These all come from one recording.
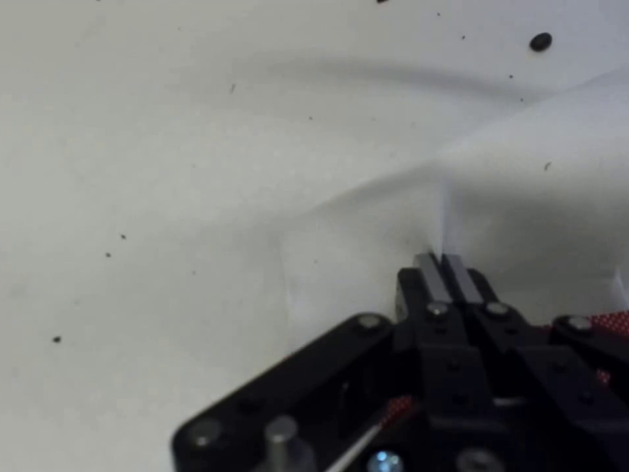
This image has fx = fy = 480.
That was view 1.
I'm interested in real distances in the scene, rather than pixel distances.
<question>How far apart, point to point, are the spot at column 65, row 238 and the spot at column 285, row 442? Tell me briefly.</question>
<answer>19.4 centimeters or so.</answer>
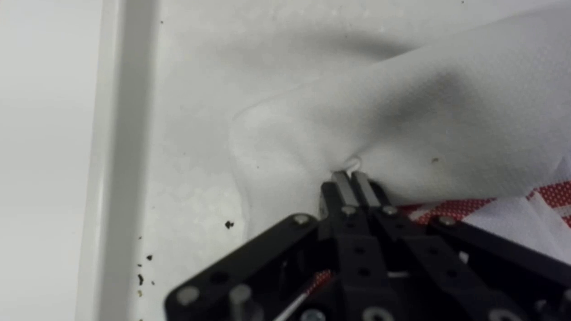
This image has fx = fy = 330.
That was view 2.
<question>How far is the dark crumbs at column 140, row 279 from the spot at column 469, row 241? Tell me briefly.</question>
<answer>About 18.0 centimeters, straight-line.</answer>
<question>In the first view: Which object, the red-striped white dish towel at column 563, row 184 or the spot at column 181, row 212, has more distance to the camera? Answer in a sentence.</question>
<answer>That would be the spot at column 181, row 212.</answer>
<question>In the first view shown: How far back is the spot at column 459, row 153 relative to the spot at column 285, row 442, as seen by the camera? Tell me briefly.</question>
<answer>Something like 8.0 centimeters.</answer>
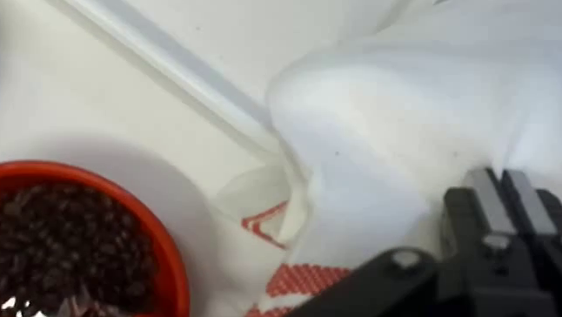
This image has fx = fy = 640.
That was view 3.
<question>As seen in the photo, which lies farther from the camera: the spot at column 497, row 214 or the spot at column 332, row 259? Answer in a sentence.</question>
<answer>The spot at column 332, row 259 sits farther back.</answer>
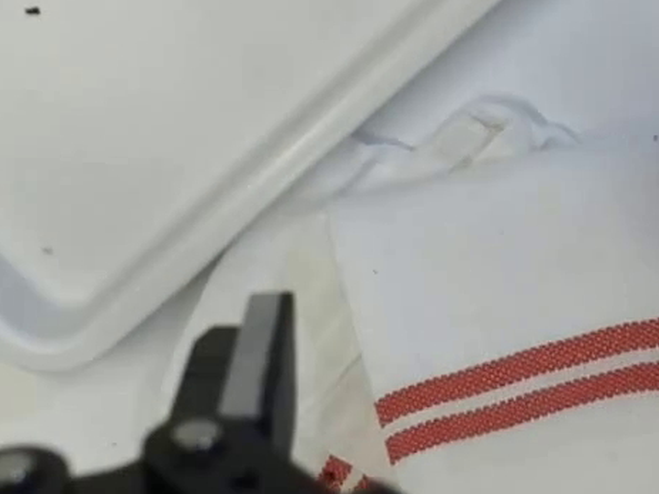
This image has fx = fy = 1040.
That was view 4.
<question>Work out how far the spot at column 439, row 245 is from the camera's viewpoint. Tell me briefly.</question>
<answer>Around 35.1 centimeters.</answer>
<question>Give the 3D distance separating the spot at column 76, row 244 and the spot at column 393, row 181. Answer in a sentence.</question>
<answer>That's roughly 12.1 centimeters.</answer>
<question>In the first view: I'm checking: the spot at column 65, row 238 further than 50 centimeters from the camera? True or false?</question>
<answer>false</answer>
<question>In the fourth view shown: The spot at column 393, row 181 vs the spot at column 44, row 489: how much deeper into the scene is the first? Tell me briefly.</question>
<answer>25.4 centimeters farther.</answer>
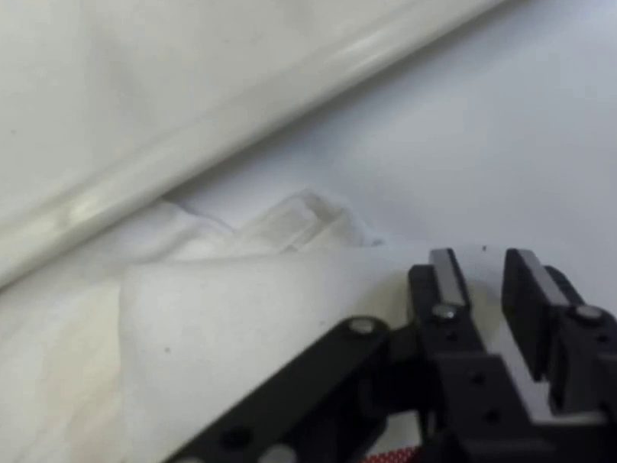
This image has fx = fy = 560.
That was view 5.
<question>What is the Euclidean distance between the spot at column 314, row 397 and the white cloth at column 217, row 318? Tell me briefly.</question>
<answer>Best guess: 8.2 centimeters.</answer>
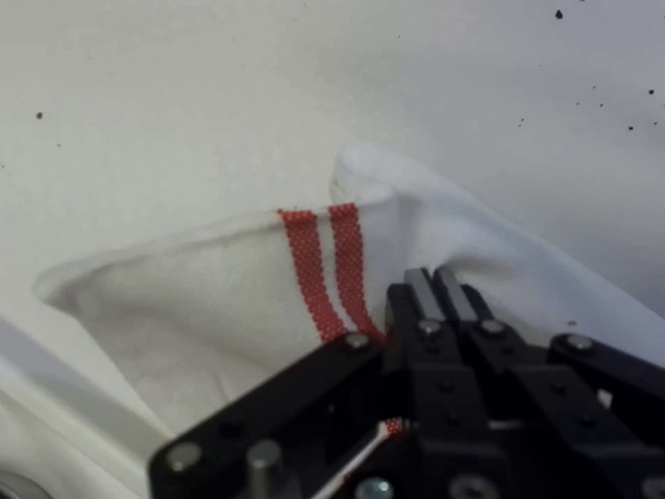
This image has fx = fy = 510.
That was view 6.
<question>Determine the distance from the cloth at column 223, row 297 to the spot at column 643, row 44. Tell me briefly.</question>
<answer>Roughly 23.0 centimeters.</answer>
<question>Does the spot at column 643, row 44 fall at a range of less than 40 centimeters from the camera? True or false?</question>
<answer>true</answer>
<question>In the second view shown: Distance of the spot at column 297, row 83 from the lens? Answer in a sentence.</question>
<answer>It's 18.3 centimeters away.</answer>
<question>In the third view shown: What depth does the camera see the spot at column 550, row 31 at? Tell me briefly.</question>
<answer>16.7 centimeters.</answer>
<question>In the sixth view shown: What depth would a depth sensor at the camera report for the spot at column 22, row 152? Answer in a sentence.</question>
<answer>The depth is 28.0 centimeters.</answer>
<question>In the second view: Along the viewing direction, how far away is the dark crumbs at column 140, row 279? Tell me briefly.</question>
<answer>20.2 centimeters from the camera.</answer>
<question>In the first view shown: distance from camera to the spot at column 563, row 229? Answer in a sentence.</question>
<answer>It's about 16.1 centimeters away.</answer>
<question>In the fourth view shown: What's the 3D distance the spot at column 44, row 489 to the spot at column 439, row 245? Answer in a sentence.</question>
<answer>They're about 25.4 centimeters apart.</answer>
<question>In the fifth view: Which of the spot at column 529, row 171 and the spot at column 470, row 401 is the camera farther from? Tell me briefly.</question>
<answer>The spot at column 529, row 171.</answer>
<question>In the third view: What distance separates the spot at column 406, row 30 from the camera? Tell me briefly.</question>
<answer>17.5 centimeters or so.</answer>
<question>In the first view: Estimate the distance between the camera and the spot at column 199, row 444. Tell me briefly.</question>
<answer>8.4 centimeters or so.</answer>
